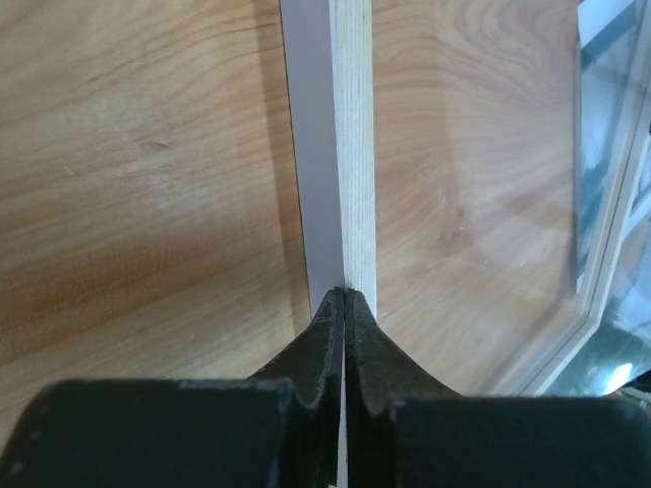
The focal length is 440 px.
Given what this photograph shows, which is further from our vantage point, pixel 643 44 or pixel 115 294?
pixel 643 44

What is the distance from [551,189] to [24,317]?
0.33 m

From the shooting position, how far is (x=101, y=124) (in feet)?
0.33

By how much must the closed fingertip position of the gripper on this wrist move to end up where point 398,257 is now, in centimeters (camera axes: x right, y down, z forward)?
(2.7, -1.3, 5.0)

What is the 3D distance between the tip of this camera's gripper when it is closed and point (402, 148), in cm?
7.0

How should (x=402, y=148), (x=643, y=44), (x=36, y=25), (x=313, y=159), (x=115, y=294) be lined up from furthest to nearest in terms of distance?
(x=643, y=44) > (x=402, y=148) > (x=313, y=159) > (x=115, y=294) > (x=36, y=25)

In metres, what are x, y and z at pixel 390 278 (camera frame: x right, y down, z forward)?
(0.030, 0.016, 0.200)

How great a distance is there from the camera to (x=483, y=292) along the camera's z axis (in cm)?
28.3

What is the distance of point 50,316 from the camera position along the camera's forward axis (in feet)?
0.34

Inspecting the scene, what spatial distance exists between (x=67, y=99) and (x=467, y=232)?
0.20m

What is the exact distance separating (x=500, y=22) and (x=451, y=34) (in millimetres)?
44

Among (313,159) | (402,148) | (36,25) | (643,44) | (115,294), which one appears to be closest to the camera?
(36,25)

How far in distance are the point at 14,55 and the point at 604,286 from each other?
471 mm

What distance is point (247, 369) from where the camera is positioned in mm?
153

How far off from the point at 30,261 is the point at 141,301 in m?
0.03

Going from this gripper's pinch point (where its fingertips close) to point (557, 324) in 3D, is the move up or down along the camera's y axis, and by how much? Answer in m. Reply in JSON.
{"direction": "down", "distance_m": 0.062}

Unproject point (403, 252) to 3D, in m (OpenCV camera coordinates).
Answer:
(0.036, 0.004, 0.201)

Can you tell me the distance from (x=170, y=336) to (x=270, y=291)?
36 millimetres

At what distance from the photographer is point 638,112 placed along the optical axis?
334 millimetres

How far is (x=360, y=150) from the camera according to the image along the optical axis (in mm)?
132

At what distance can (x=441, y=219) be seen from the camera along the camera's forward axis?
8.58 inches

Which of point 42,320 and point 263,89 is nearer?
point 42,320

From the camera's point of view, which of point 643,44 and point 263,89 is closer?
point 263,89

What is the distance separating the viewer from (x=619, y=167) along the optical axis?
0.35 m

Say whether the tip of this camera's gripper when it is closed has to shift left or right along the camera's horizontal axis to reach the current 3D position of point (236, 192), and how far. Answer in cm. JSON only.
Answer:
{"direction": "left", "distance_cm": 3.2}

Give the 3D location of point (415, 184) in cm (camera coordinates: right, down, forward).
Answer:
(4.0, -2.6, 19.2)

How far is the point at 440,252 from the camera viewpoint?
22.7 cm
